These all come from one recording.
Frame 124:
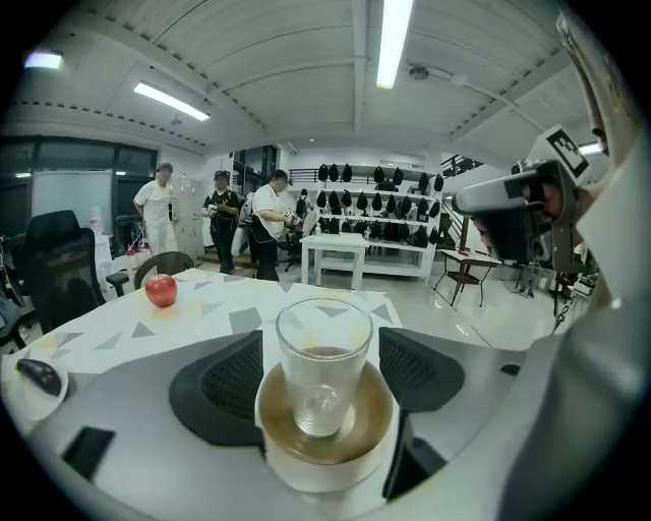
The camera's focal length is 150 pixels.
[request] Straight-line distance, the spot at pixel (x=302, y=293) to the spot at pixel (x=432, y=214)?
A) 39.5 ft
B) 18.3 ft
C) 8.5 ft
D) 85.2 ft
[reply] C
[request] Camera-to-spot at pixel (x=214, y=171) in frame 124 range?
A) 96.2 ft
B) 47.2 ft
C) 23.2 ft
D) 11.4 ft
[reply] D
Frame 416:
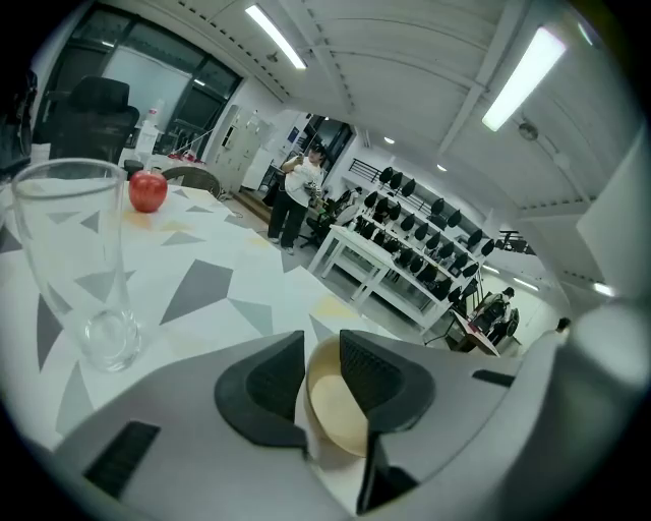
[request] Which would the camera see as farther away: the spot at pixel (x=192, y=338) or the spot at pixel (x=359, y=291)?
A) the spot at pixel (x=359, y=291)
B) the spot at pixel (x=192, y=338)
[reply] A
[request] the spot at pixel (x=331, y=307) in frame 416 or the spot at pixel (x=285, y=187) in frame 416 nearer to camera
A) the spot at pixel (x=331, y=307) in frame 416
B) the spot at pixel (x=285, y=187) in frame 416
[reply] A
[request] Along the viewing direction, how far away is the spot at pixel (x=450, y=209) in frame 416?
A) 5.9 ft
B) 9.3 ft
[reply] A
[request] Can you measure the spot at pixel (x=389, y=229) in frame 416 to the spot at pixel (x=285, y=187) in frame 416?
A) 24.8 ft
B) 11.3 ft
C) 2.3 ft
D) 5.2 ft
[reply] D
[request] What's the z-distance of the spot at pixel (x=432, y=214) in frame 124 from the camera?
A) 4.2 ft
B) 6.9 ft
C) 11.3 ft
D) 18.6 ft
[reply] B
